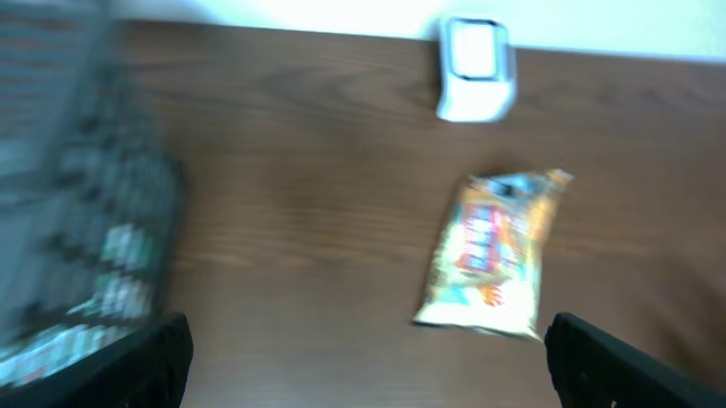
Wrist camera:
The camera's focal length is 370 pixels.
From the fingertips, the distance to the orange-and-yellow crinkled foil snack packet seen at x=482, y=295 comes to 13.8 inches.
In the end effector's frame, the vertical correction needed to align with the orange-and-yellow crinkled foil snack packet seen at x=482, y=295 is 7.9 inches down.
